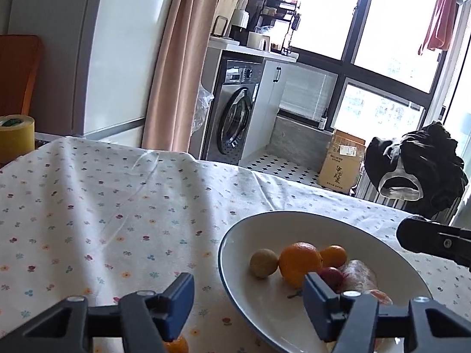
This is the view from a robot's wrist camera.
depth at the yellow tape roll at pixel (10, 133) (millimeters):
342
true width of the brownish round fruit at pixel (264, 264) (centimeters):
2.7
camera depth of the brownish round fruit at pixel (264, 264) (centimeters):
27.7
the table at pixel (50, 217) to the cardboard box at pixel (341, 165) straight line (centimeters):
234.9
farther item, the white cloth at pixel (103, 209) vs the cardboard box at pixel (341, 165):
cardboard box
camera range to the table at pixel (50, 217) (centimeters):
28.1
